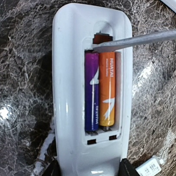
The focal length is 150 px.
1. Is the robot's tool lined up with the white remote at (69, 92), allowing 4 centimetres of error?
nope
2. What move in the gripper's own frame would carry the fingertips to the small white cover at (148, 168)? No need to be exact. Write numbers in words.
right five centimetres, down two centimetres, forward one centimetre
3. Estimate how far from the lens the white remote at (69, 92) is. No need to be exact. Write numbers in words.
seven centimetres
